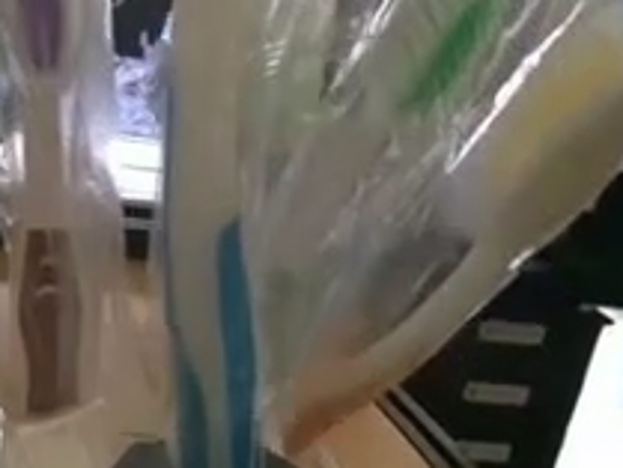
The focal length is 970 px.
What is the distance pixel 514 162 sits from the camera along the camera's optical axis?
0.466ft

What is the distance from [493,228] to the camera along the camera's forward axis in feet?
0.479

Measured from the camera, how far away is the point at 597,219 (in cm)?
67.1

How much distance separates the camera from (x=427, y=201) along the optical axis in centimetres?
14.3

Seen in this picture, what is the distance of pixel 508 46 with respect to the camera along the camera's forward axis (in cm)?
13.7

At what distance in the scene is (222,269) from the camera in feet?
0.274

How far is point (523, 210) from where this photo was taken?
0.145 metres

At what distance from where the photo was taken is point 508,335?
2.135 feet

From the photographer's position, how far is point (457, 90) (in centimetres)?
13.6

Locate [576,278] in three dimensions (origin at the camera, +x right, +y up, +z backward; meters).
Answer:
(0.168, -0.031, -0.675)
